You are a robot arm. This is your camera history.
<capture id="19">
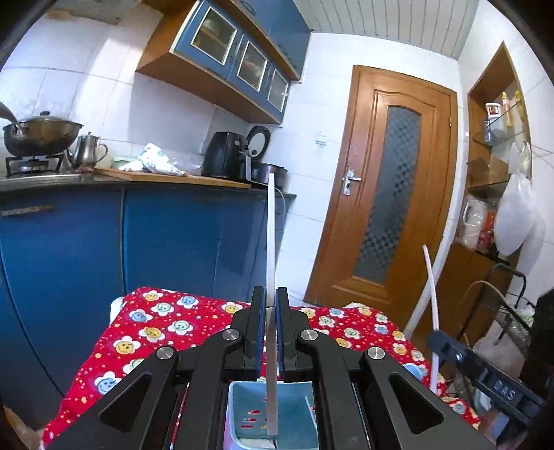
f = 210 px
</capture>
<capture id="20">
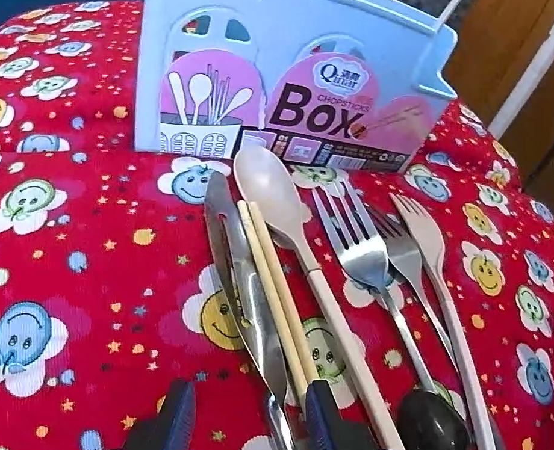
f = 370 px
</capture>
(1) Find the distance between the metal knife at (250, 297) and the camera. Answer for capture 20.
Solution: roughly 15 centimetres
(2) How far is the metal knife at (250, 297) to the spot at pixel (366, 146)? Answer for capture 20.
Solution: roughly 13 centimetres
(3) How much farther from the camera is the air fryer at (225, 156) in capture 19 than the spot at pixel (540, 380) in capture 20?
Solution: 92 centimetres
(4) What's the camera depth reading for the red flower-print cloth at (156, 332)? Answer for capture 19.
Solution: roughly 27 centimetres
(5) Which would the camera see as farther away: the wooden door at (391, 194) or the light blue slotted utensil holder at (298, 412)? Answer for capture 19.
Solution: the wooden door
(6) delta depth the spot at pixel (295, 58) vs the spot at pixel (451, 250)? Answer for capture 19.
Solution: roughly 19 centimetres
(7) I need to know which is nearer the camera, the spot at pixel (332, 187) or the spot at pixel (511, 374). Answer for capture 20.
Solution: the spot at pixel (511, 374)
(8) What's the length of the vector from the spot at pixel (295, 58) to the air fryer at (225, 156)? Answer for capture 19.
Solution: roughly 101 centimetres
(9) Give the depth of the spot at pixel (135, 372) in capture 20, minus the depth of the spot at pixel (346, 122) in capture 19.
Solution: -118 centimetres
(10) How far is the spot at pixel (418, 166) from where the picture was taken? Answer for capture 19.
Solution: roughly 115 centimetres
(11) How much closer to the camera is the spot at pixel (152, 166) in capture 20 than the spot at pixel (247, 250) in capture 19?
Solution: 100 centimetres
